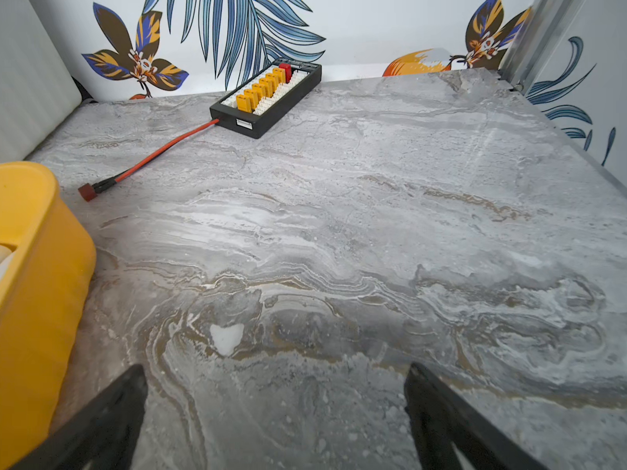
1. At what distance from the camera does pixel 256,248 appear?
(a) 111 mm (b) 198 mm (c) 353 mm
b
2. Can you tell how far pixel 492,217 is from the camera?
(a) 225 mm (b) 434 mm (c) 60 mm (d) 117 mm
a
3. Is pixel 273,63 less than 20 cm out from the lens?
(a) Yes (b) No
b
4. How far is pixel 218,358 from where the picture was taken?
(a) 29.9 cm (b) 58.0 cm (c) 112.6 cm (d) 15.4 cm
d
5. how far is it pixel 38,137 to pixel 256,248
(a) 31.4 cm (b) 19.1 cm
a
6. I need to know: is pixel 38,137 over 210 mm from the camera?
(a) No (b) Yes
b
